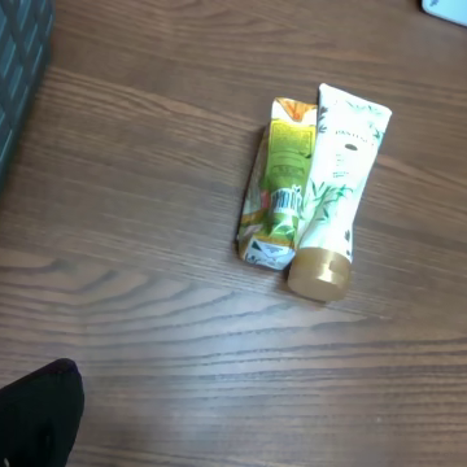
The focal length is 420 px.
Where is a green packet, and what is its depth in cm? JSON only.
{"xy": [273, 225], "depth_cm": 30.5}
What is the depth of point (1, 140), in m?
0.271
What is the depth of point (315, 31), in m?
0.449
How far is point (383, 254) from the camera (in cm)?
39.0
